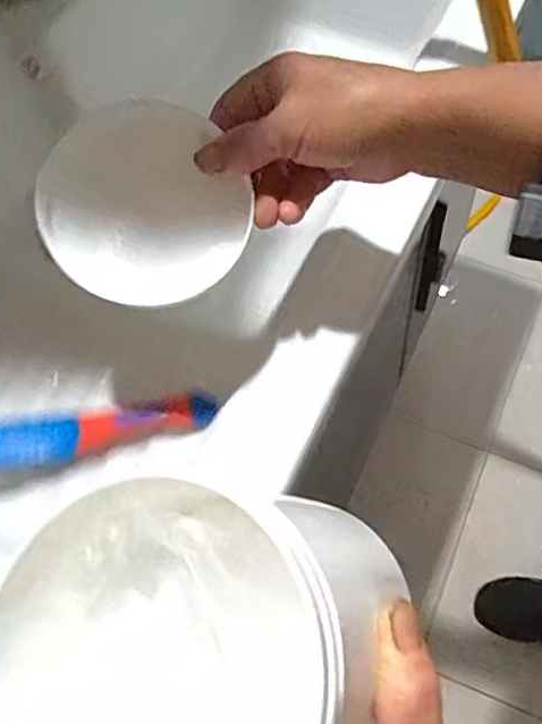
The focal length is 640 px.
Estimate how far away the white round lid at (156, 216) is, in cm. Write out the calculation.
Edge pixels: (32, 203), (253, 203)
True span ≈ 12.5 cm
Span in pixels = 253 - 32 = 221 px
Depth = focal length · true span / span in pixels = 640 · 12.5 / 221 = 36.2 cm
